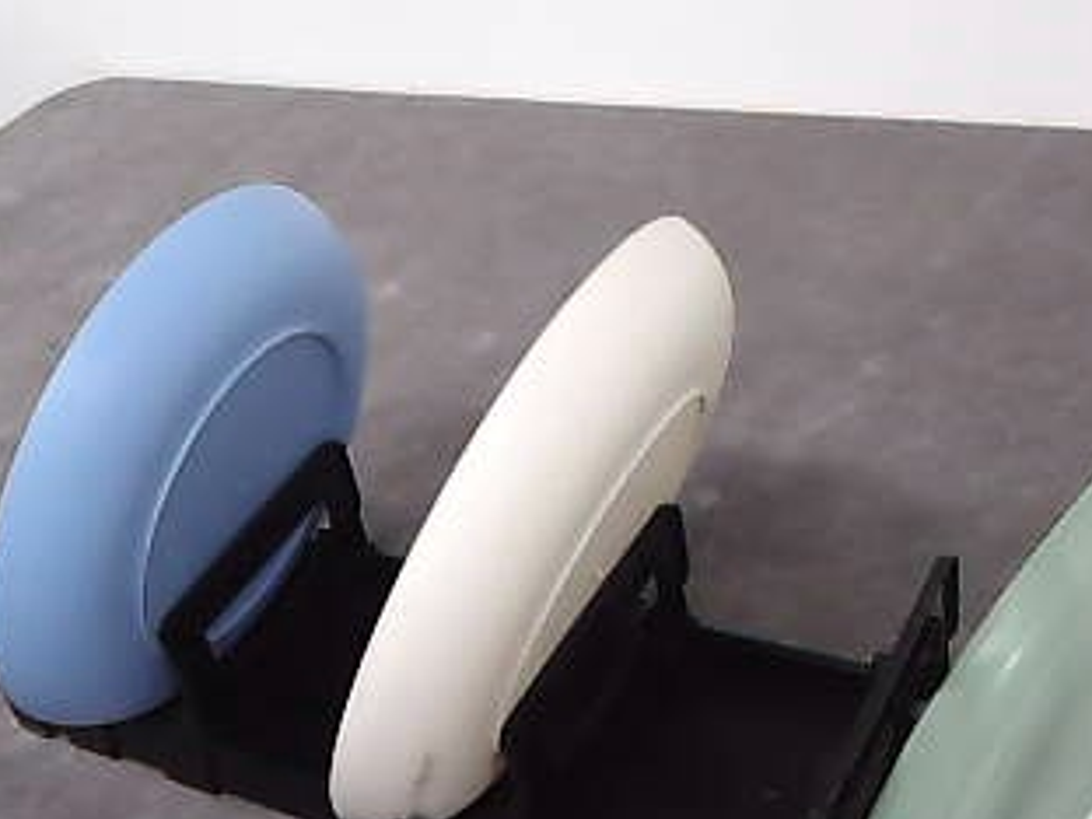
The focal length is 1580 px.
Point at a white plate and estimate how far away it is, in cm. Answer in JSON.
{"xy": [586, 439], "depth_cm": 37.4}
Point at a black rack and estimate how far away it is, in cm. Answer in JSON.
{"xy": [680, 799], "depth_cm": 49.5}
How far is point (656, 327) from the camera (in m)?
0.388
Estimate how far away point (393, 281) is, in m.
0.802
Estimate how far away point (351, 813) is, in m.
0.421
